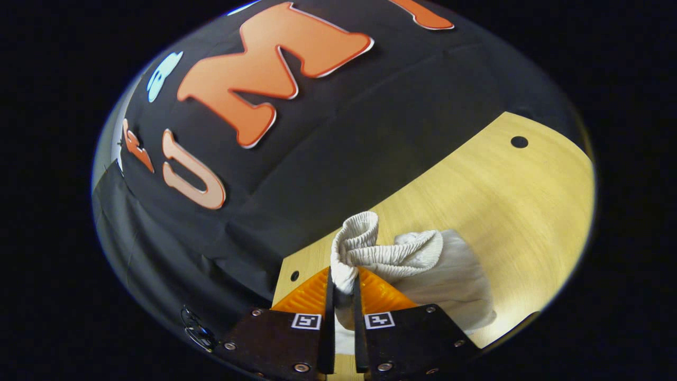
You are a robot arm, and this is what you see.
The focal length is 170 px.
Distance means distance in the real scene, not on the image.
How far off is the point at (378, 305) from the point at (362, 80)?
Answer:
Around 44.3 centimeters
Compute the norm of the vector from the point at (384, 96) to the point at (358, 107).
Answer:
Around 7.2 centimeters
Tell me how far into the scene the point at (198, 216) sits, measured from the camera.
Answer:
Around 54.0 centimeters
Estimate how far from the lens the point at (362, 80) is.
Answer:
Around 31.1 centimeters
